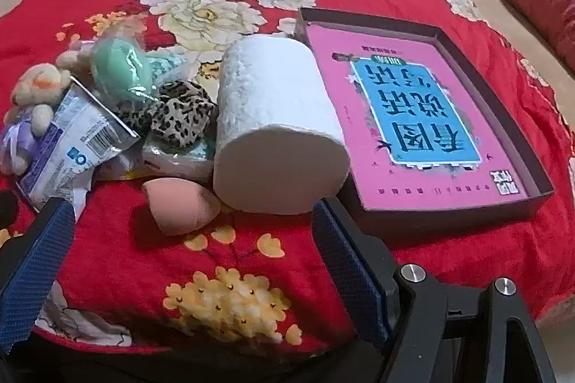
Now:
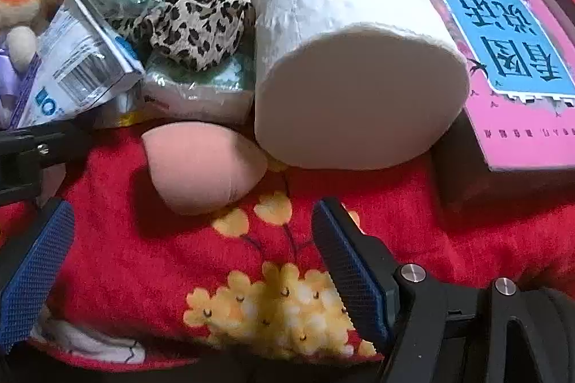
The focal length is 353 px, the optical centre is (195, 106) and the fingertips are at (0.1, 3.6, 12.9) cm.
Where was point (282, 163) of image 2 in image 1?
[231, 207]
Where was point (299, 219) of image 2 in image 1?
[240, 241]
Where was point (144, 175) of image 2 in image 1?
[143, 210]
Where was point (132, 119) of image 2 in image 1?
[133, 175]
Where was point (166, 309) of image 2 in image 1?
[152, 296]
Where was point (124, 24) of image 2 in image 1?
[131, 114]
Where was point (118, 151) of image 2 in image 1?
[124, 195]
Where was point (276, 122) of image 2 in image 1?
[226, 181]
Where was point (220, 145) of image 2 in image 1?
[192, 193]
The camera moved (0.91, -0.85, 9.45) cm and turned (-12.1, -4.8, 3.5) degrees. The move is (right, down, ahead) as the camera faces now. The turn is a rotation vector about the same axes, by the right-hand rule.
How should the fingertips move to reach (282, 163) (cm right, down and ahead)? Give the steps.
Match in image 1: (231, 207)
Lens distortion: too large to triangulate
Depth ≈ 16.1 cm
Right of the camera ≈ 4.1 cm
Down from the camera ≈ 2.7 cm
Offset = (right, down, depth) - fingertips = (4.1, 2.7, 16.1) - (0.1, 3.6, 12.9) = (4.0, -0.9, 3.2) cm
If I closed now, would that point be between the fingertips? no
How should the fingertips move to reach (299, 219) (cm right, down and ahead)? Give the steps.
Match in image 1: (240, 241)
Lens distortion: too large to triangulate
Depth ≈ 14.2 cm
Right of the camera ≈ 4.5 cm
Down from the camera ≈ 4.8 cm
Offset = (right, down, depth) - fingertips = (4.5, 4.8, 14.2) - (0.1, 3.6, 12.9) = (4.4, 1.2, 1.3) cm
If I closed now, would that point be between the fingertips? maybe
